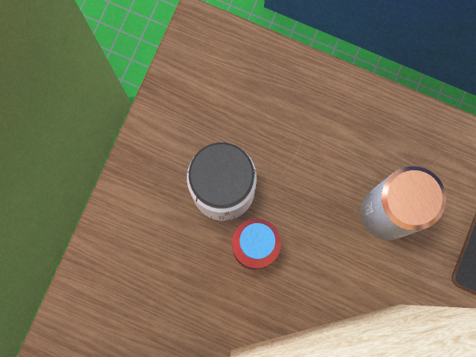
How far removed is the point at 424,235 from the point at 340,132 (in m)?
0.128

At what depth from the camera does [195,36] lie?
0.875m

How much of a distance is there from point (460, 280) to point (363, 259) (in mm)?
92

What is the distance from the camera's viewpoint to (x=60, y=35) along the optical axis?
3.751ft

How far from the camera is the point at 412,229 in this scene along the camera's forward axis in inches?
28.31

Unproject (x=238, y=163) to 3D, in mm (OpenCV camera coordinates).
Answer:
(0, -13, 745)

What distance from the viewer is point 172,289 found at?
2.763 ft

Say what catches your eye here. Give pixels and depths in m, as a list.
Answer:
- bottle [256, 244]: 0.745 m

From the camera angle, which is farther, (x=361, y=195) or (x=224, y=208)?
(x=361, y=195)

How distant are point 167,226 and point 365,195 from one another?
193 millimetres

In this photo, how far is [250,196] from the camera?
0.761 metres

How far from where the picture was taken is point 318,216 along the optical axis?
851 millimetres

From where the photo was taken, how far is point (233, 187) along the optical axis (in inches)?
29.22

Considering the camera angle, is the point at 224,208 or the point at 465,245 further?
the point at 465,245

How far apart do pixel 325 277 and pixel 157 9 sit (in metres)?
1.050

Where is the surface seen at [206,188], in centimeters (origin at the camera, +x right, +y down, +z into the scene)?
(-2.7, 0.8, 74.2)

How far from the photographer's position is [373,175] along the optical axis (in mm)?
857

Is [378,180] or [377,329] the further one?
[378,180]
